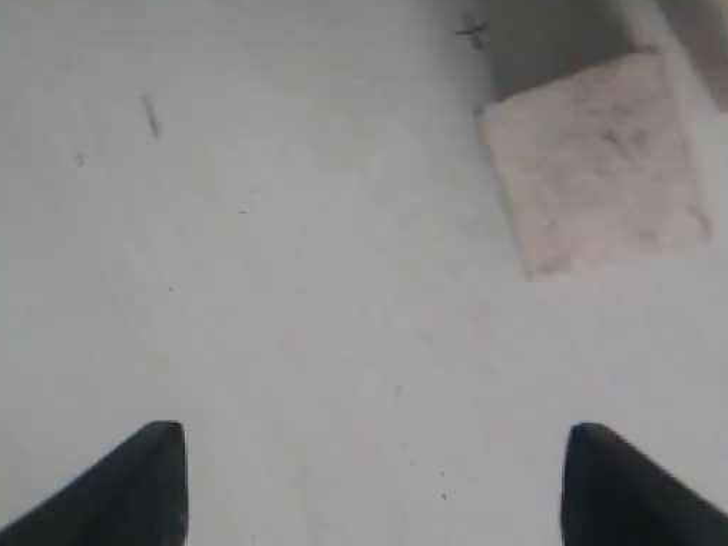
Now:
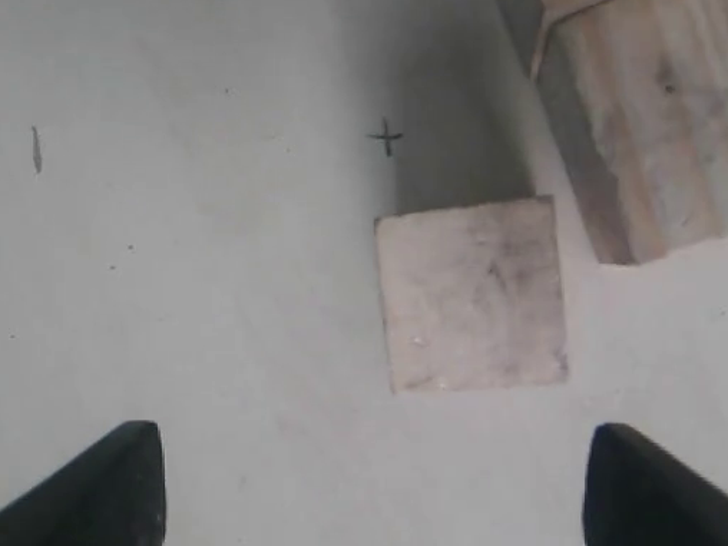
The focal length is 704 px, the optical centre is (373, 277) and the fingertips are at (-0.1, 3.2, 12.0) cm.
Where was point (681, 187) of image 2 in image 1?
out of view
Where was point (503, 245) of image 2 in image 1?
[615, 108]
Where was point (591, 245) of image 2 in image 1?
[706, 89]
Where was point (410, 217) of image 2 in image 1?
[512, 100]
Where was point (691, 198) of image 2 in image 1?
out of view
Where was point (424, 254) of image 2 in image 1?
[535, 135]
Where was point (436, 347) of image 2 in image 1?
[565, 226]
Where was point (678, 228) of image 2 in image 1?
out of view
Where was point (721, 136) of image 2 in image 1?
out of view
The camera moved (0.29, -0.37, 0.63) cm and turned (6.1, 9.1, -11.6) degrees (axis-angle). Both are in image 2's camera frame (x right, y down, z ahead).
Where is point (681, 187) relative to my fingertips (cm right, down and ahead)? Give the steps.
In image 1: out of view, so can't triangulate
Estimated depth ≈ 13.2 cm
Right of the camera = (x - centre x) × depth / focal length = (681 - 373) × 13.2 / 704 = 5.8 cm
Down from the camera = (y - centre y) × depth / focal length = (187 - 277) × 13.2 / 704 = -1.7 cm
From the fingertips = (right, down, depth) - fingertips = (5.8, -1.7, 13.2) - (-0.1, 3.2, 12.0) = (5.9, -4.9, 1.2) cm
Between the fingers? no
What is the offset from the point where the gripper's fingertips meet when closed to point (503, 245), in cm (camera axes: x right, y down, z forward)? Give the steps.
In image 1: (615, 108)
Lens distortion: small, but there's too little parallax to triangulate reliably
Estimated depth ≈ 15.0 cm
Right of the camera = (x - centre x) × depth / focal length = (503 - 373) × 15.0 / 704 = 2.8 cm
Down from the camera = (y - centre y) × depth / focal length = (245 - 277) × 15.0 / 704 = -0.7 cm
From the fingertips = (right, down, depth) - fingertips = (2.8, -0.7, 15.0) - (-0.1, 3.2, 12.0) = (2.9, -3.9, 3.0) cm
Between the fingers? no
